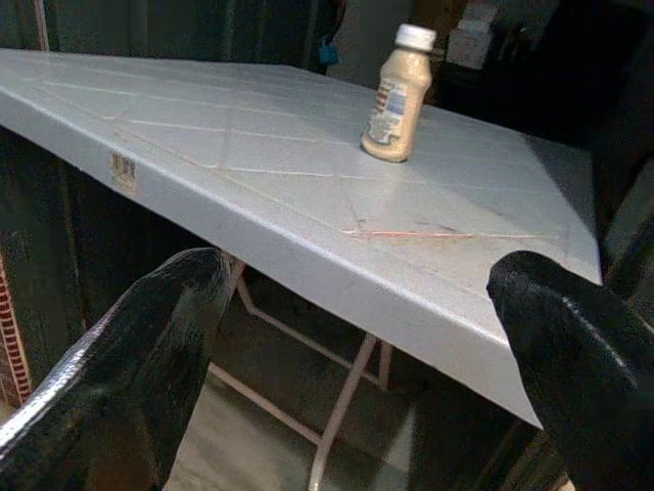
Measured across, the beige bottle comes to 48 mm.
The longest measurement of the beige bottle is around 135 mm.
